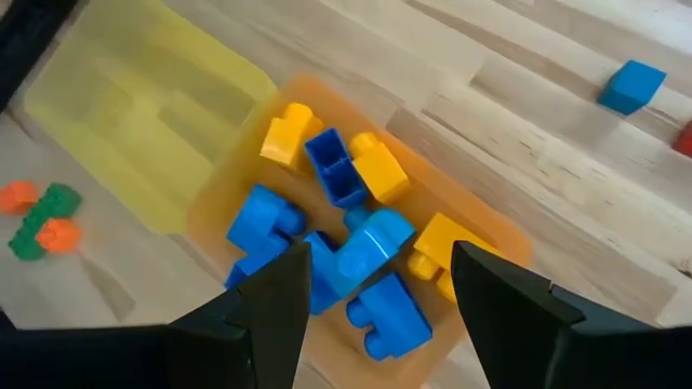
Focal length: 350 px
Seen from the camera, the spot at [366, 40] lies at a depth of 38.0 cm.
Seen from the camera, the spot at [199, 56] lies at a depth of 42.7 cm.
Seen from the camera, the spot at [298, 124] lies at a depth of 31.8 cm.
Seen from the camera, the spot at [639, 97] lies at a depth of 28.5 cm.
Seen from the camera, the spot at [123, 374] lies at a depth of 3.6 cm.
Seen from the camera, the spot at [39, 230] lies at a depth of 42.4 cm.
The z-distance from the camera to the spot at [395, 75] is 36.7 cm.
